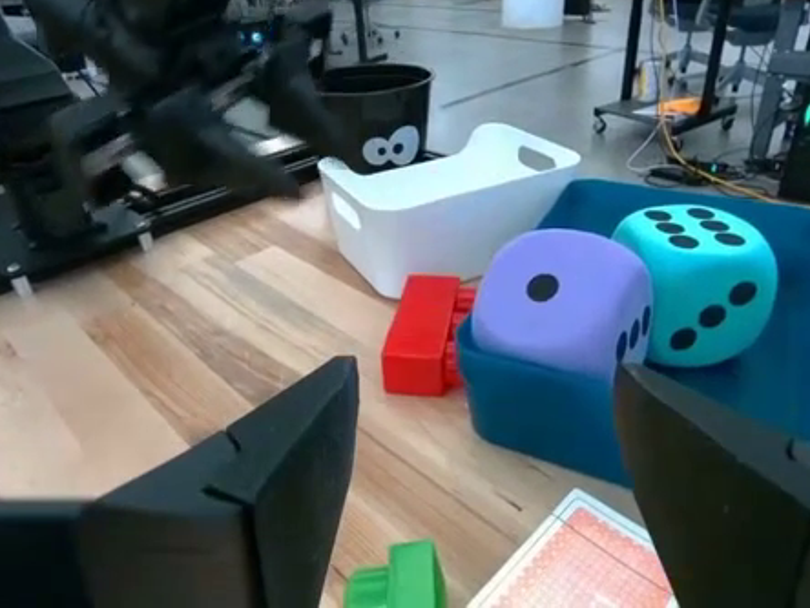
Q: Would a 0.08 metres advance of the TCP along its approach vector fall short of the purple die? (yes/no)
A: Yes
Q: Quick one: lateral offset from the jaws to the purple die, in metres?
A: Right 0.054 metres
